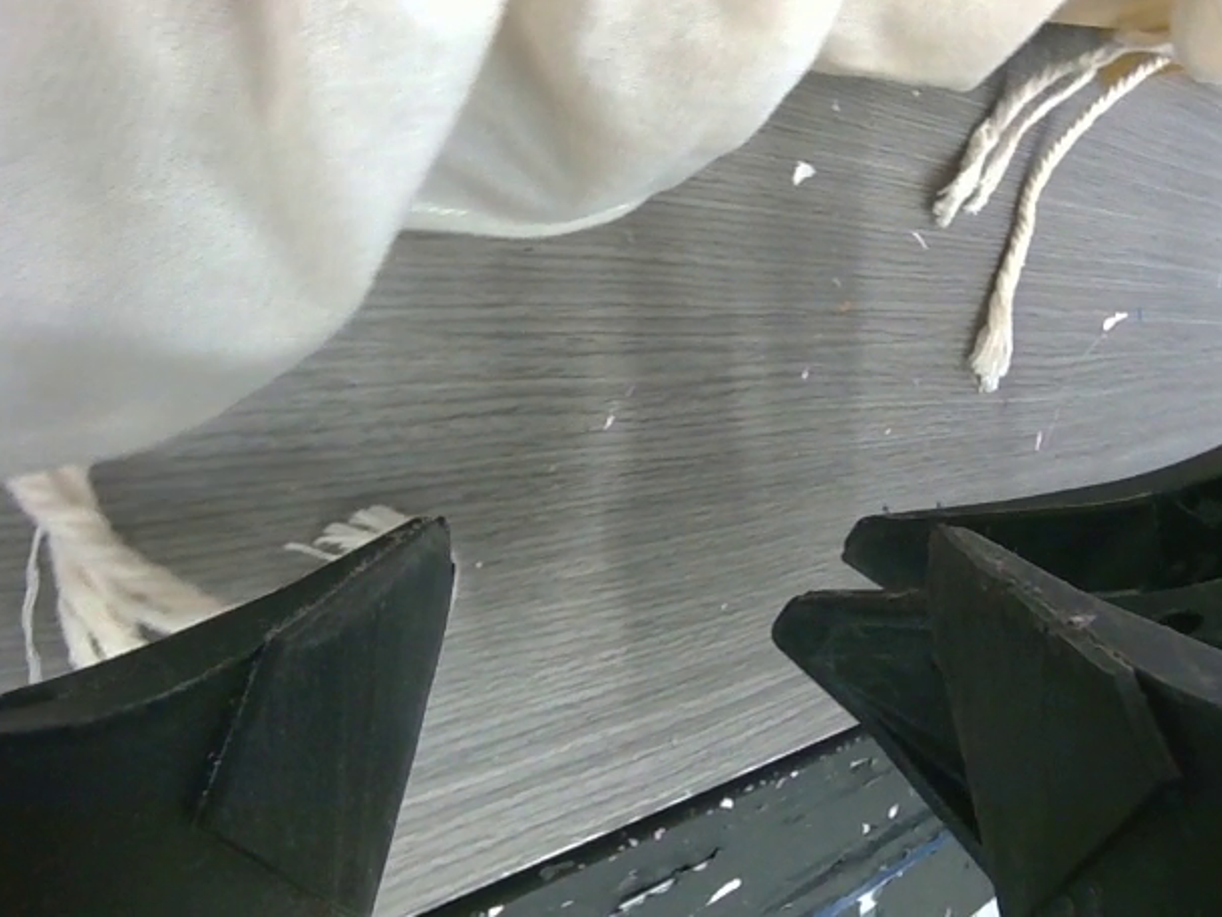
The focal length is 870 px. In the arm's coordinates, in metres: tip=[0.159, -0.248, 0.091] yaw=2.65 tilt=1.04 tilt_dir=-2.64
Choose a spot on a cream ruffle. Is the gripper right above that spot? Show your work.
Cream ruffle: pixel (252, 153)
Spot straight below the gripper: (464, 499)
Error right in the picture ≈ -0.074 m
Error up in the picture ≈ 0.049 m
Picture right, in the arm's axes = (cos(yaw), sin(yaw)) = (cos(2.65), sin(2.65)) = (-0.882, 0.472)
Picture up, in the arm's axes = (-sin(yaw), cos(yaw)) = (-0.472, -0.882)
Move = error right · picture right + error up · picture up = -0.074 · (-0.882, 0.472) + 0.049 · (-0.472, -0.882) = (0.042, -0.078) m
New position = tip + move = (0.159, -0.248) + (0.042, -0.078) = (0.201, -0.326) m
Distance to move = √(0.042² + (-0.078)²) = 0.089 m
Lined up (within 0.02 m)? 0.089 ≥ 0.02, so no
